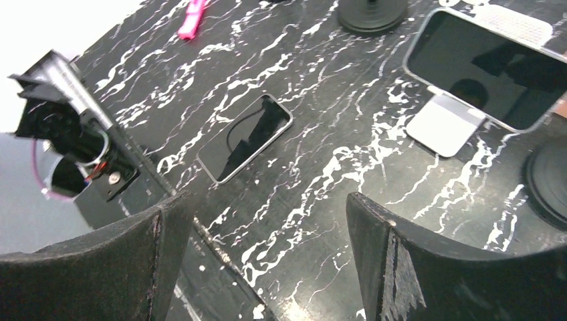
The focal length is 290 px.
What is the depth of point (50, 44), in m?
0.617
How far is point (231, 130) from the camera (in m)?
0.441
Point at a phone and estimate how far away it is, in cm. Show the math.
Position in the image: (265, 120)
Opposite edges: (206, 171), (281, 105)
Size in the image = √((281 - 206)² + (171 - 105)²) = 100 px
Actual size ≈ 14.9 cm
Depth = focal length · actual size / size in the image = 290 · 14.9 / 100 = 43.2 cm
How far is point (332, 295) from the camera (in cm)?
33.4
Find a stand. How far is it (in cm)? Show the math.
Position in the image: (369, 17)
Opposite edges: (338, 17), (403, 17)
Size in the image = 403 - 338 = 65 px
Actual size ≈ 9.9 cm
Depth = focal length · actual size / size in the image = 290 · 9.9 / 65 = 44.2 cm
